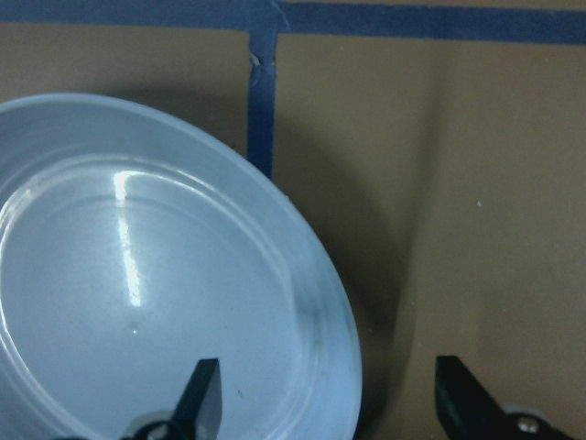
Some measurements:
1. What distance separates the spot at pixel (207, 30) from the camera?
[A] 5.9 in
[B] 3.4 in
A
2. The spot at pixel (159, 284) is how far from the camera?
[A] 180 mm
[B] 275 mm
A
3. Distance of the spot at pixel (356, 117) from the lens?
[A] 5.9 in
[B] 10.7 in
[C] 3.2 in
A
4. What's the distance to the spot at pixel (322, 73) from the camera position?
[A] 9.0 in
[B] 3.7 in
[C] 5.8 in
C
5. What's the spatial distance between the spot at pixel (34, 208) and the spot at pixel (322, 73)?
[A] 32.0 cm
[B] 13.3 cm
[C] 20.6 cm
B
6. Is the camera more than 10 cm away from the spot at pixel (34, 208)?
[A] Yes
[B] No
A
